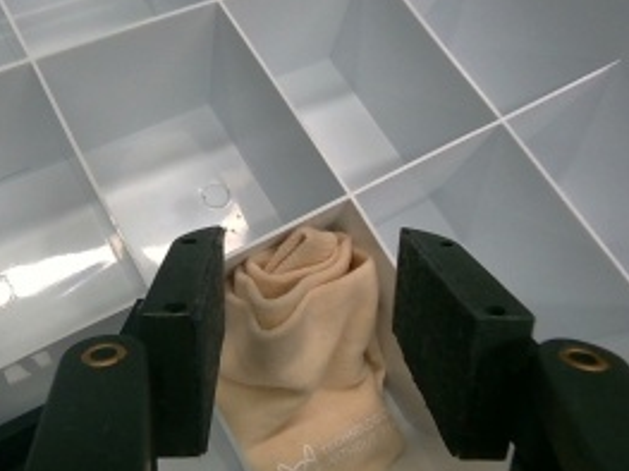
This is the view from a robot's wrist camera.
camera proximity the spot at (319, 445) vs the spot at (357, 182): The spot at (319, 445)
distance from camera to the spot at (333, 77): 235 mm
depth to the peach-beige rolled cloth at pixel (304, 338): 137 mm
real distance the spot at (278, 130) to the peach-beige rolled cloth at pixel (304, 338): 70 mm
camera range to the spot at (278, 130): 170 mm
